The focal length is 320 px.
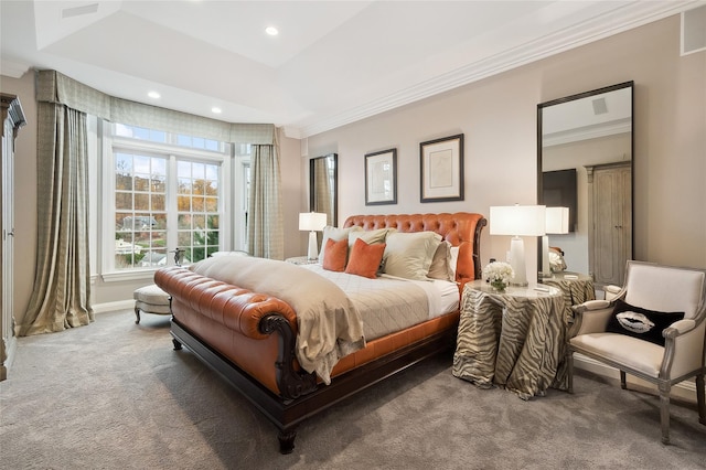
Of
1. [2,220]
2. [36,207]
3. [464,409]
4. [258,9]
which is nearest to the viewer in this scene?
[464,409]

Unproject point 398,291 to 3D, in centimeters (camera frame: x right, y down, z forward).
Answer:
(35, 44, 248)

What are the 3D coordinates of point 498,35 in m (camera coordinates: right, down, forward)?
(1.31, -1.80, 2.90)

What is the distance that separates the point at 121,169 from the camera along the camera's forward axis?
4672 mm

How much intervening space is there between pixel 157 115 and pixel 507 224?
485 cm

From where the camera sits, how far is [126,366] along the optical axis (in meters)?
2.73

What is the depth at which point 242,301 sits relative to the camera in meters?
1.73

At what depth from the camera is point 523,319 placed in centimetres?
236

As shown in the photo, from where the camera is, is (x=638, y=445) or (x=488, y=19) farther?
(x=488, y=19)

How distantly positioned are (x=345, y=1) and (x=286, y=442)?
350 cm

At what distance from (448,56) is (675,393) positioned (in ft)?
11.0

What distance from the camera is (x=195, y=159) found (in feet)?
17.5

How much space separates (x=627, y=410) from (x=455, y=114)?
2.94 meters

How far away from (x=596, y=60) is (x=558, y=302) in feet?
6.58

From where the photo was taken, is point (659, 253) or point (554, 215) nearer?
point (659, 253)

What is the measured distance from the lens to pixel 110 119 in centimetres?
424

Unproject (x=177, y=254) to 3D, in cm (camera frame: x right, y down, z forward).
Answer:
(-256, 28, 466)

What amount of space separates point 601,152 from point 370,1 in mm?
2394

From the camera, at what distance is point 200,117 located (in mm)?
5051

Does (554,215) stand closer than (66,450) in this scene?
No

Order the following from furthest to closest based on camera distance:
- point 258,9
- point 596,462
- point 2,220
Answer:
point 258,9 → point 2,220 → point 596,462

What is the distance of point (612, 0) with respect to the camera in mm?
2373

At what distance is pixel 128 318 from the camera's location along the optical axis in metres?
4.09
